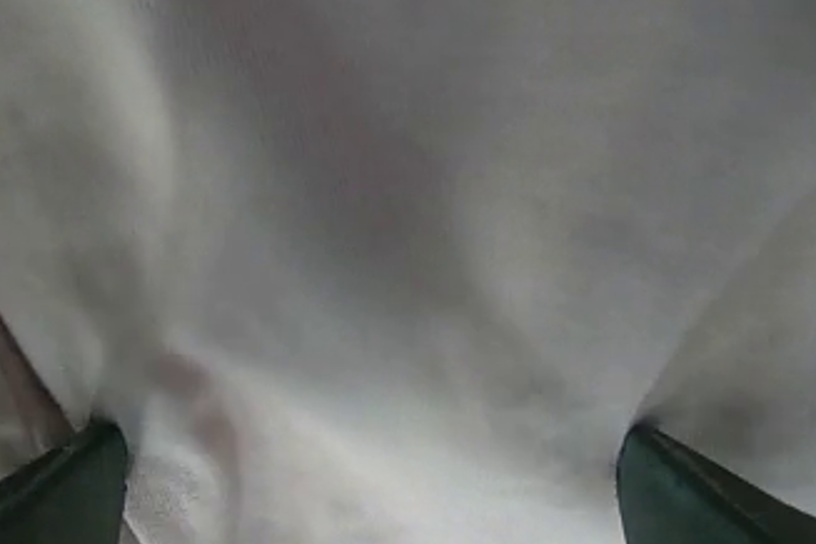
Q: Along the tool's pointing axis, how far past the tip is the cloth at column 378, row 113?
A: 0.9 cm.
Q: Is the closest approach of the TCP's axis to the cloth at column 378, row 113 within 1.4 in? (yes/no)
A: no
